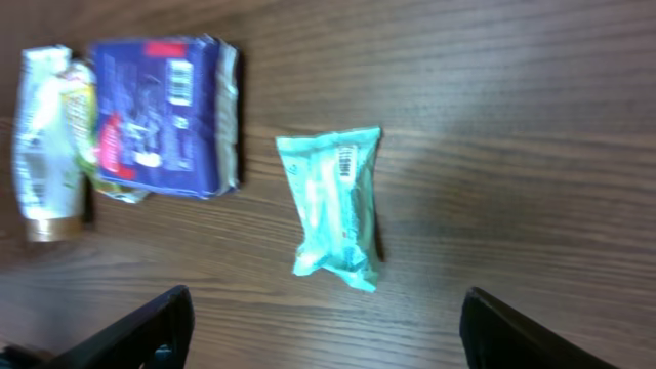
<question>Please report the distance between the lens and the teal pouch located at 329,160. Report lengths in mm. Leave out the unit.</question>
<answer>264</answer>
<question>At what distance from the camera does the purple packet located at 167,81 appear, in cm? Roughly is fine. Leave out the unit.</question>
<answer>26</answer>
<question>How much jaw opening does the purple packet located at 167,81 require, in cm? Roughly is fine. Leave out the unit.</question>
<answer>12</answer>
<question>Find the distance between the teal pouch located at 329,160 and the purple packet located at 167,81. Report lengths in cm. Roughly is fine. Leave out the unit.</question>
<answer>14</answer>
